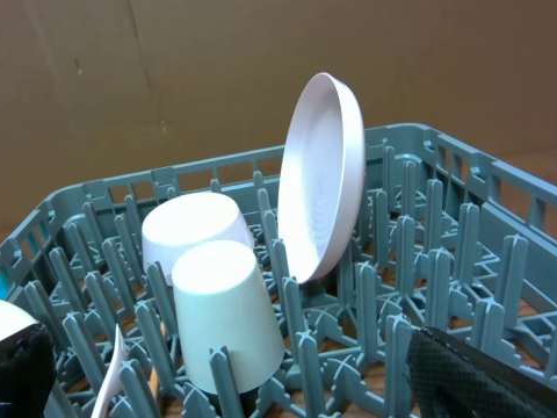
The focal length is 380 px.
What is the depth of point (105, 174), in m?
0.63
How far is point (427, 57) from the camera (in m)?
0.53
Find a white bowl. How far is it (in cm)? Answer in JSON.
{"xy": [323, 167], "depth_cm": 35.5}
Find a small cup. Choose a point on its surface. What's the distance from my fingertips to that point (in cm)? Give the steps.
Where the fingertips would meet: at (230, 345), depth ≈ 9.5 cm
Small cup: at (223, 300), depth ≈ 22.8 cm
Forward = object depth − fingertip depth = 22.8 − 9.5 = 13.3 cm
Right of the fingertips ≈ -0.4 cm
Down from the fingertips ≈ 2.1 cm
Straight-line distance = √(forward² + right² + down²) = √(13.3² + (-0.4)² + 2.1²) = 13.5 cm
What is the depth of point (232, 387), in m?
0.23
